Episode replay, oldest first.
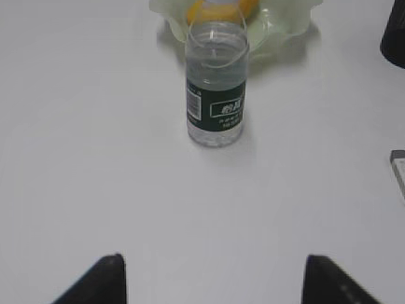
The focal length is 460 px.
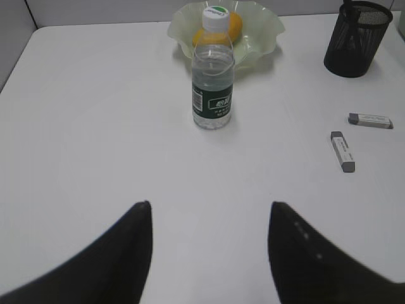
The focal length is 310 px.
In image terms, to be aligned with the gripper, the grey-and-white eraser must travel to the left.
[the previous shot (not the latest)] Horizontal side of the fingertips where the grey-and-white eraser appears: right
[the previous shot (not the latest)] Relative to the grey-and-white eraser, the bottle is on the left in the image.
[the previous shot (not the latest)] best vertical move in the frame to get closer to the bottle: up
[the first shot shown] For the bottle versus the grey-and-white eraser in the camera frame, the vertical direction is up.
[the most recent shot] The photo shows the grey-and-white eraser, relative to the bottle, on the right.
